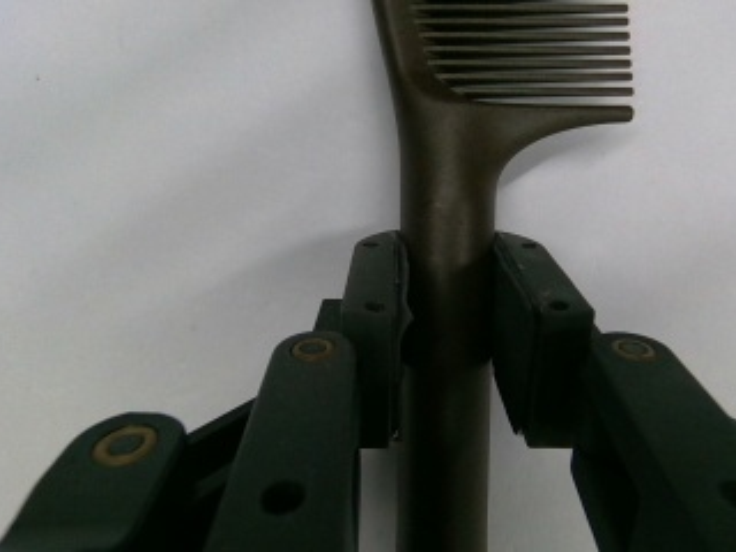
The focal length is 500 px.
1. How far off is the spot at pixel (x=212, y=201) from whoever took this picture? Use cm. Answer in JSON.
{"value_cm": 11.0}
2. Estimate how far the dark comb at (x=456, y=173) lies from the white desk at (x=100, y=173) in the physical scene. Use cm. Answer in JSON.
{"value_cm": 7.7}
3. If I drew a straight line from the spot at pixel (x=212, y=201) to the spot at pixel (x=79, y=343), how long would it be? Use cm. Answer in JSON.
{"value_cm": 4.4}
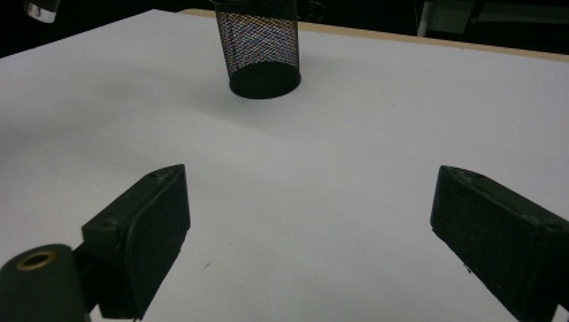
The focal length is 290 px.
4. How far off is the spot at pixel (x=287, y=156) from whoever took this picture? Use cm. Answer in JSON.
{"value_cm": 23.9}
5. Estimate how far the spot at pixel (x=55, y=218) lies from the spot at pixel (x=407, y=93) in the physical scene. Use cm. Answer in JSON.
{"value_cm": 32.4}
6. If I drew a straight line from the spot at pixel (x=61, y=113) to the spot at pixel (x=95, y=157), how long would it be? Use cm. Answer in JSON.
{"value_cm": 11.1}
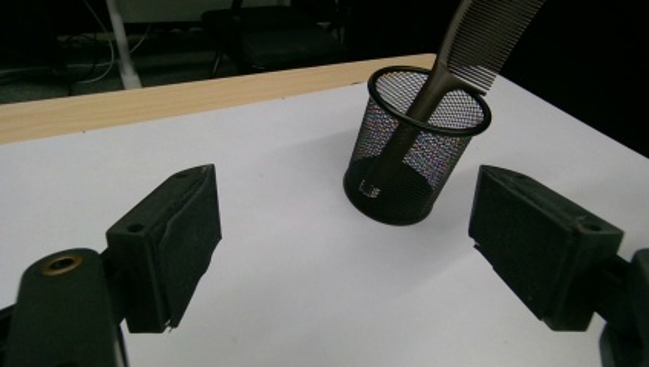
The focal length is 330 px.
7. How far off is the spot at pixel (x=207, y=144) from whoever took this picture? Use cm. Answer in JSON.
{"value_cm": 30.9}
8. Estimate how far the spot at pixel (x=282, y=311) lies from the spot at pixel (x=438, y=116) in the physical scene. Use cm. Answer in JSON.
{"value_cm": 18.9}
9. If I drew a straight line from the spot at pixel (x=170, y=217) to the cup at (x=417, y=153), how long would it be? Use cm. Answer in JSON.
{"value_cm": 18.1}
